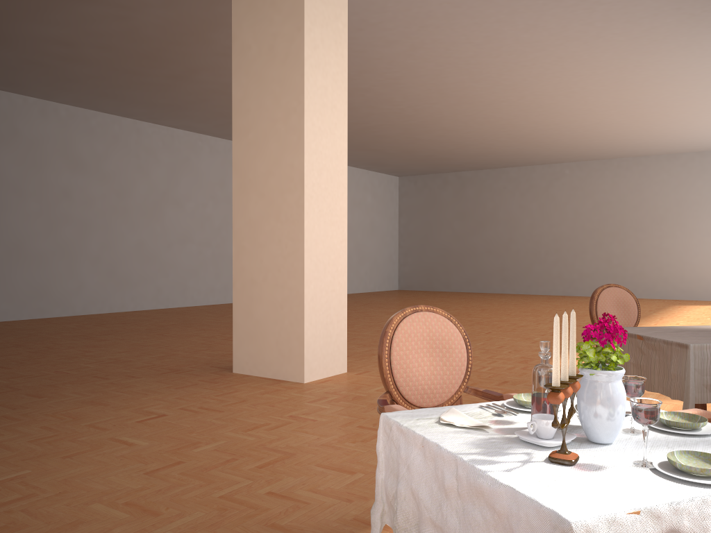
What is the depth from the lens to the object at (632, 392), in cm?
153.1
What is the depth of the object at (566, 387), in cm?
131.2
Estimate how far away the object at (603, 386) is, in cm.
145.0
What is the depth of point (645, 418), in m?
1.25
